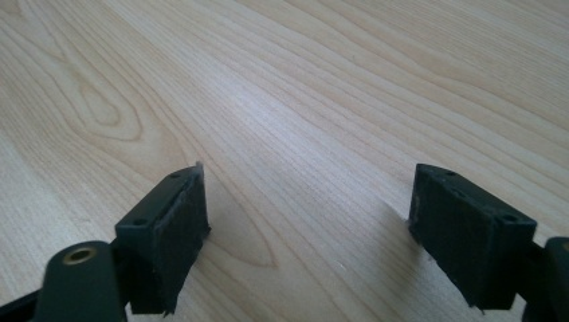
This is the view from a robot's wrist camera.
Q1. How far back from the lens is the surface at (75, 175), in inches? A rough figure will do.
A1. 4 in

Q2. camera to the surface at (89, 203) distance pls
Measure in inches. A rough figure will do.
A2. 4 in

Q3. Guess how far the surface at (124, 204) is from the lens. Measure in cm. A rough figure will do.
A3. 11 cm

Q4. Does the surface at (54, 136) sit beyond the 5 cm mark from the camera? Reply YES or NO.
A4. YES

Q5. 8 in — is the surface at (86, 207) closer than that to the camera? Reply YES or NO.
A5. YES

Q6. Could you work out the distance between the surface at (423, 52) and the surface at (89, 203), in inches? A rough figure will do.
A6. 7 in

